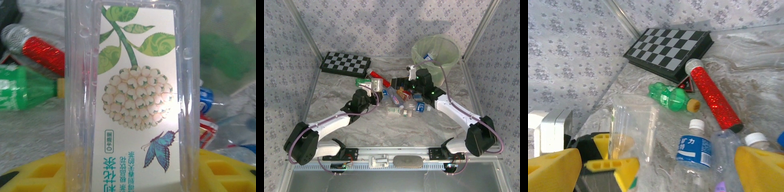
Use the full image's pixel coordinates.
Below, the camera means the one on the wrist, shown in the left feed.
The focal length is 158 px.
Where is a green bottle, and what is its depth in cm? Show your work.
Pixel: (24, 90)
Opposite edges: (28, 69), (28, 109)
Size in pixels = 109 - 69 = 40 px
Actual size ≈ 5.5 cm
Depth = focal length · actual size / size in pixels = 158 · 5.5 / 40 = 21.7 cm
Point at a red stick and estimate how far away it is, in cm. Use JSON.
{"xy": [40, 50], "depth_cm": 25.5}
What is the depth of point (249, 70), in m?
0.305
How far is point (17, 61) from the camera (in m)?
0.264
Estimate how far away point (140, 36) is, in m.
0.059
